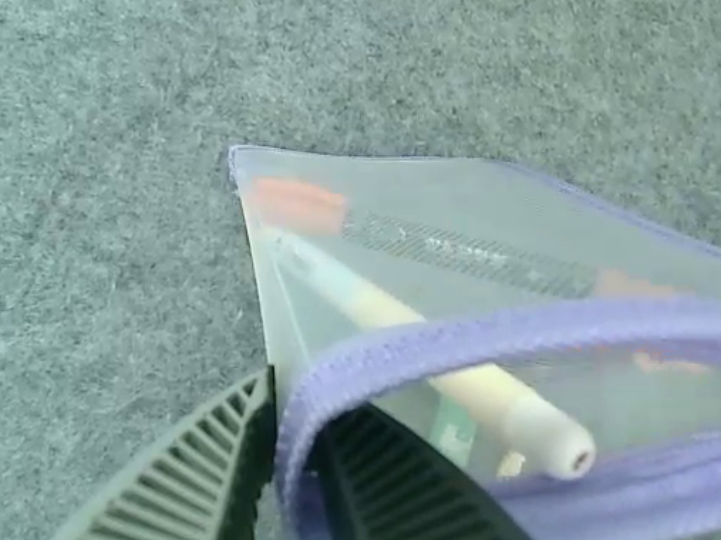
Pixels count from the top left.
Q: Check whether the distance from the camera to the surface at 241,43 exceeds 60 centimetres. Return a boolean.
A: False
Q: Depth difference? the surface at 361,63 vs. the surface at 68,330. Spell it out.
A: Six centimetres
Q: Give me the range from the camera to the surface at 125,343. Spell it out.
A: Twenty-six centimetres
Q: Find the distance between the surface at 255,145 and the camera. Spell it out.
A: Twenty-nine centimetres
Q: Determine the distance from the surface at 361,63 to the surface at 195,161. Spell it out.
A: Nine centimetres
Q: depth of the surface at 195,161
Spell it out.
A: Twenty-eight centimetres
